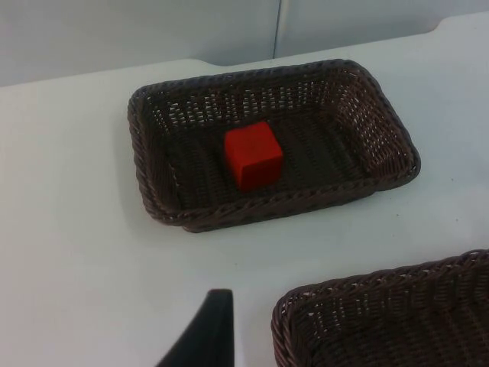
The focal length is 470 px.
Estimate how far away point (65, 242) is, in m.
0.497
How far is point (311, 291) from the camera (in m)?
0.392
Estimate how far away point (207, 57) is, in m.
0.687
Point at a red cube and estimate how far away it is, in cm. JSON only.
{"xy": [252, 148], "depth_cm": 49.4}
